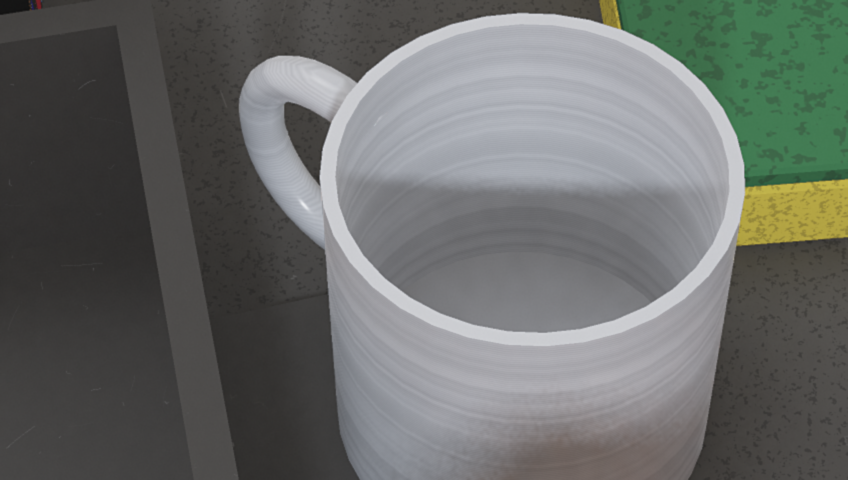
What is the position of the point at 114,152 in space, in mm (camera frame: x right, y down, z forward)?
(-71, -20, 527)

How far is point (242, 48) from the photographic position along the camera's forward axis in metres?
0.590

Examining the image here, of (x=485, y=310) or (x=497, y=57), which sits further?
(x=485, y=310)

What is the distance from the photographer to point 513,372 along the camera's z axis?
0.438 metres

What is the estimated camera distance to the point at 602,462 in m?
0.469

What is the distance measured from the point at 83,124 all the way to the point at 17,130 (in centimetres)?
1.5

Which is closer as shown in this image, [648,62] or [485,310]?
[648,62]

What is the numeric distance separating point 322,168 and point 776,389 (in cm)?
13.1

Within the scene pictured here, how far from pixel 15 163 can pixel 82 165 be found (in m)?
0.015

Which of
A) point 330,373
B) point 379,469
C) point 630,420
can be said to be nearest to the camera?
point 630,420

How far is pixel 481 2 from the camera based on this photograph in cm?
59.8

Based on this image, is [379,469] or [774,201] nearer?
[379,469]

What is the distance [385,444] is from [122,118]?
99 millimetres

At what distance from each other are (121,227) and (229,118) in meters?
0.045

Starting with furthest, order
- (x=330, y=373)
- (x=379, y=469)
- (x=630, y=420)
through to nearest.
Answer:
(x=330, y=373)
(x=379, y=469)
(x=630, y=420)

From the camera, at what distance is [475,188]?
1.710 feet

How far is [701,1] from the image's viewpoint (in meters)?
0.558

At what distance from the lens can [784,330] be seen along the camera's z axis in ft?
1.757

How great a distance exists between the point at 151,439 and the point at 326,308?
0.053m

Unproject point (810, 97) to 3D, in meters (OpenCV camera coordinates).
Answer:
(0.091, -0.033, 0.539)

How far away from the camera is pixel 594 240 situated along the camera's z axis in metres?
0.533

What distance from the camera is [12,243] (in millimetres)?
546

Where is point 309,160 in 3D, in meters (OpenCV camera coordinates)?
(-0.028, -0.020, 0.567)
